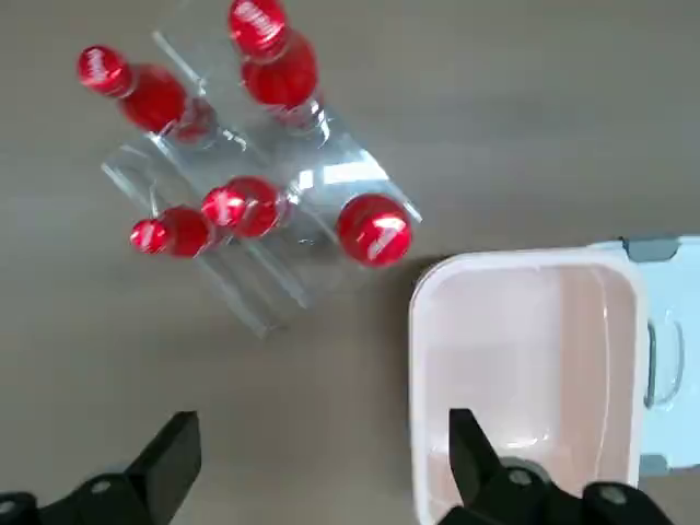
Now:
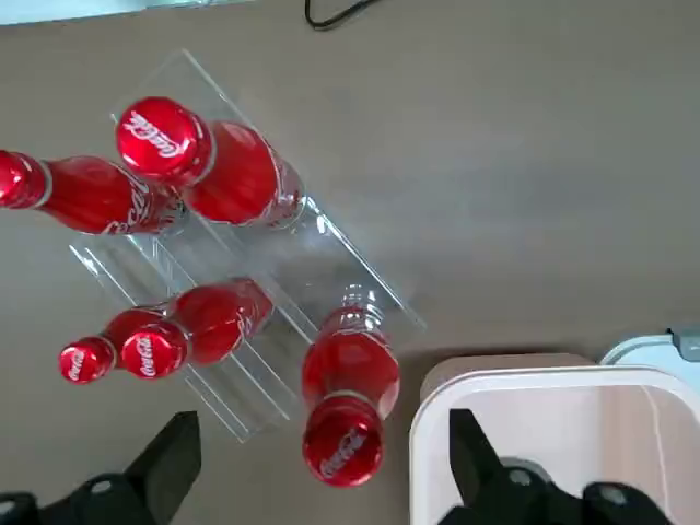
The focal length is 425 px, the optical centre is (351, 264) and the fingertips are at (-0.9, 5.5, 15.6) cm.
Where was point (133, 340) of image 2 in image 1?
[212, 197]
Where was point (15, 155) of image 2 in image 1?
[112, 53]
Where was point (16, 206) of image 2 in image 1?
[114, 92]
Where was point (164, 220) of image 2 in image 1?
[203, 129]
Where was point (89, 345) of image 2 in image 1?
[155, 222]
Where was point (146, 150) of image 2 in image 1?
[246, 29]
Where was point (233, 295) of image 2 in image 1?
[272, 187]
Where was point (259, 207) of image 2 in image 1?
[304, 97]
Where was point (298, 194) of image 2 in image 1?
[321, 105]
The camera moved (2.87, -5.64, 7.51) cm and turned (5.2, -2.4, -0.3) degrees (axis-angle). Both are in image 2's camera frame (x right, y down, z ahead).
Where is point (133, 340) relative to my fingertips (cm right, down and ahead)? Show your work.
In image 1: (212, 197)
Lens distortion: small
Without the rotation = (212, 197) rotated by (-5.2, 2.4, 0.3) degrees = (233, 236)
Shift in y = 236 - 340 = -104 px
Pixels from centre = 236 - 264 = -28 px
Depth = (focal length · move down - pixels from centre · move ahead) / shift = (425 · (-5.64) - (-28) · 7.51) / (-104) = (-2397 - (-210.28)) / (-104) = -2186.72 / (-104) = 21.0 cm
Right of the camera = (x - centre x) · depth / focal length = (133 - 351) · 21.0 / 425 = -10.8 cm
Down from the camera = (y - centre y) · depth / focal length = (340 - 264) · 21.0 / 425 = 3.8 cm
From the fingertips = (right, down, depth) - fingertips = (-10.8, 3.8, 21.0) - (-0.9, 5.5, 15.6) = (-9.9, -1.7, 5.4) cm
Between the fingers? no
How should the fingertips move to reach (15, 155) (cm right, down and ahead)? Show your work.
In image 1: (112, 53)
Lens distortion: small
Without the rotation = (112, 53) rotated by (-5.2, 2.4, 0.3) degrees = (145, 102)
Shift in x = 145 - 15 = 130 px
Pixels from centre = 145 - 351 = -206 px
Depth = (focal length · move right - pixels from centre · move ahead) / shift = (425 · 2.87 - (-206) · 7.51) / 130 = (1219.75 - (-1547.06)) / 130 = 2766.81 / 130 = 21.3 cm
Right of the camera ≈ -17.0 cm
Down from the camera ≈ -5.5 cm
From the fingertips = (right, down, depth) - fingertips = (-17.0, -5.5, 21.3) - (-0.9, 5.5, 15.6) = (-16.1, -11.0, 5.7) cm
Between the fingers? no
